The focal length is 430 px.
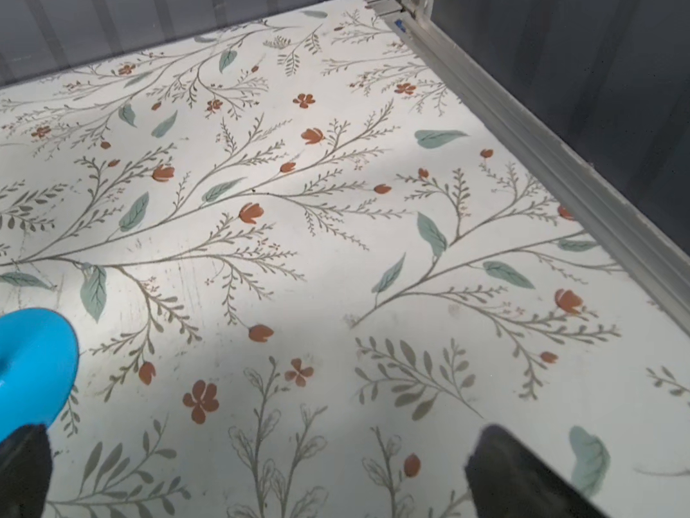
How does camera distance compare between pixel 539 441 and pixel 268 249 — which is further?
pixel 268 249

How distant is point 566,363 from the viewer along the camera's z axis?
0.21 meters

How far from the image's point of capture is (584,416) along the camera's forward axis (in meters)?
0.20

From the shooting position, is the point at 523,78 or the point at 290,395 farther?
the point at 523,78

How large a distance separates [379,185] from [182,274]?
0.13 meters

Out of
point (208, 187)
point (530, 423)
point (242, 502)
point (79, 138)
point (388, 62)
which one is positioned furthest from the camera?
point (388, 62)

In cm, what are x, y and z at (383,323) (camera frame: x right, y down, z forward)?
(1.6, 2.8, 21.9)

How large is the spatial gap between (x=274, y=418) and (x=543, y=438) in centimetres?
10.6

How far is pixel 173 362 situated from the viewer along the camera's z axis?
204 mm

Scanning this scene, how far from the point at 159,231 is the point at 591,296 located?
226 millimetres

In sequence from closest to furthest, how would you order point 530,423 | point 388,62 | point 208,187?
point 530,423 < point 208,187 < point 388,62

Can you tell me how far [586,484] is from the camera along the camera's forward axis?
0.615ft

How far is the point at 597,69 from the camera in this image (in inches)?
12.13

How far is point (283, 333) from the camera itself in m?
0.21

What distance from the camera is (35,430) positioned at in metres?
0.08

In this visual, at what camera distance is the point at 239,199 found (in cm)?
26.2

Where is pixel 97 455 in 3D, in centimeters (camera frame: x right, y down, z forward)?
(-10.8, 8.0, 18.1)

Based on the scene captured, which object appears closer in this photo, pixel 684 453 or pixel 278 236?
pixel 684 453

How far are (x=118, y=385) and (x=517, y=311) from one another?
0.625 ft

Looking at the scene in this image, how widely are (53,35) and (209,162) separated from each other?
0.25m

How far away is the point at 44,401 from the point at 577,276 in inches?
10.27

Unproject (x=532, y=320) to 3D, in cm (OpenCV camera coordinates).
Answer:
(8.2, 2.4, 22.3)

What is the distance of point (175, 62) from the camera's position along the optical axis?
35.2 cm
